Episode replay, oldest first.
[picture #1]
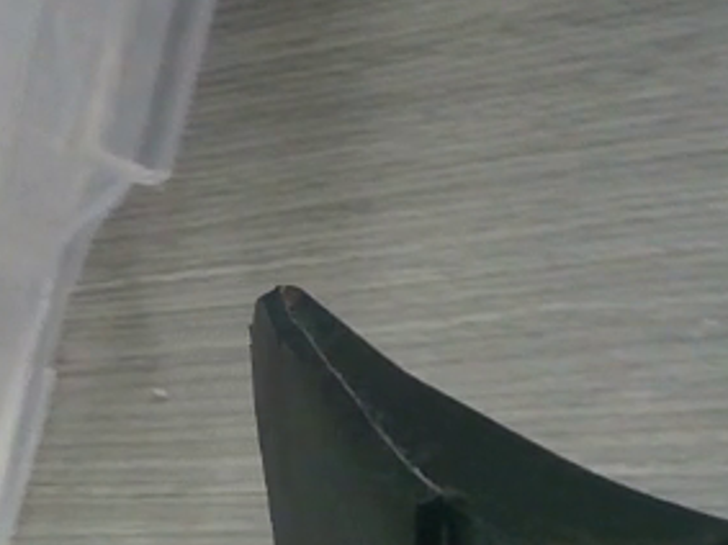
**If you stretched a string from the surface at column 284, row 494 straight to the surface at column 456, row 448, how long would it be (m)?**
0.04

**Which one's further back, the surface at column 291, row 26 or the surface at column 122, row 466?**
surface at column 122, row 466

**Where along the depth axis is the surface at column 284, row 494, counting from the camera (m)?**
0.12

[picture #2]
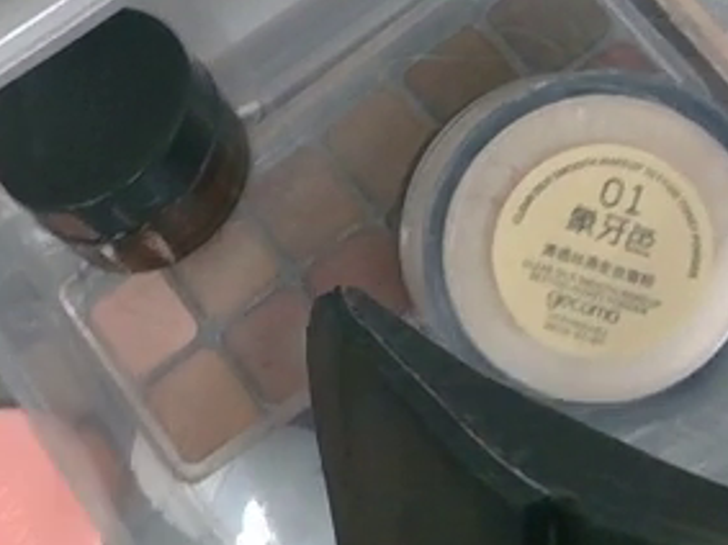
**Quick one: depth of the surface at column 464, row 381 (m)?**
0.11

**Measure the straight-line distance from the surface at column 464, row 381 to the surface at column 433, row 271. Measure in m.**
0.09

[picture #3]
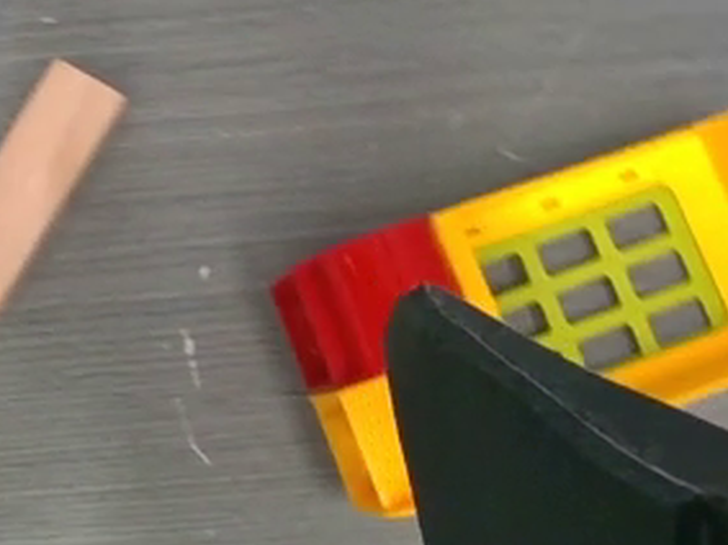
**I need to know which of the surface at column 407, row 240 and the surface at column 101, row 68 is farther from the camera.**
surface at column 101, row 68

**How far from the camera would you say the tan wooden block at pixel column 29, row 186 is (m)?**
0.31

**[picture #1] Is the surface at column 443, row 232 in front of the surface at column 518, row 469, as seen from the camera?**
No

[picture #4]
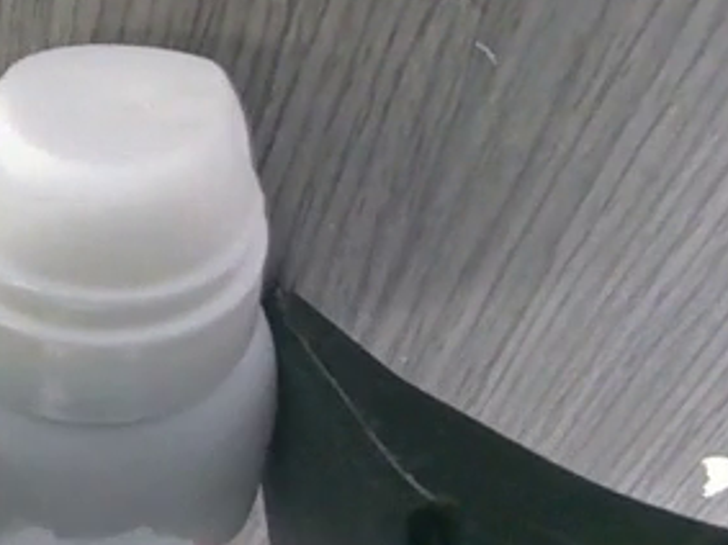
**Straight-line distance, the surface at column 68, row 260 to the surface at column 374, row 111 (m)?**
0.05

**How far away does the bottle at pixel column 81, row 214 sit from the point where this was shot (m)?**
0.10

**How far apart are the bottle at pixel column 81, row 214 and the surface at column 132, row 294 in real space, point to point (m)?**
0.01

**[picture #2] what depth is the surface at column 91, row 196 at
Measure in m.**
0.20

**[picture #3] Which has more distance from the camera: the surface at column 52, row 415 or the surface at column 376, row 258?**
surface at column 52, row 415

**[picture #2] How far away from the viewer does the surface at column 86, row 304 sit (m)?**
0.24

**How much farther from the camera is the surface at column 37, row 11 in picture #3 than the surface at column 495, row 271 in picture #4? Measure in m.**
0.17

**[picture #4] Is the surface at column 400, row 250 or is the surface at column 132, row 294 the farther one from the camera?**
surface at column 400, row 250

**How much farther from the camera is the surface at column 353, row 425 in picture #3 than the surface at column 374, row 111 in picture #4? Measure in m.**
0.15

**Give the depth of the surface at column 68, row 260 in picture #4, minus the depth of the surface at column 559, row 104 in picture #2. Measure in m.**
-0.11

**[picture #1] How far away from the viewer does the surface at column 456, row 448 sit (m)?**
0.09

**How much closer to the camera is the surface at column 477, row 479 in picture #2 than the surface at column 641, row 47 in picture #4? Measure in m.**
0.04

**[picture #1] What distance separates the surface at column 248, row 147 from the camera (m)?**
0.24

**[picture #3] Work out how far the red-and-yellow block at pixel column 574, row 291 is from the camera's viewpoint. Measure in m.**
0.34

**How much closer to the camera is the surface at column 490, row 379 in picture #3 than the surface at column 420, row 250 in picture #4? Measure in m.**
0.03

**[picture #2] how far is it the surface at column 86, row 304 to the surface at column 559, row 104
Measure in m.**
0.10

